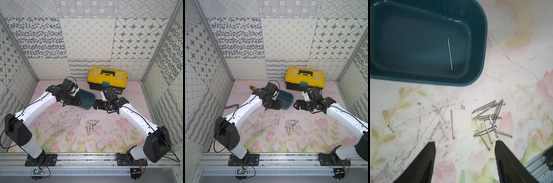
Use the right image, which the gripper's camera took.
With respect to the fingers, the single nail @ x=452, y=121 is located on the left.
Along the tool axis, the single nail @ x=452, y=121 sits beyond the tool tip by 14cm.
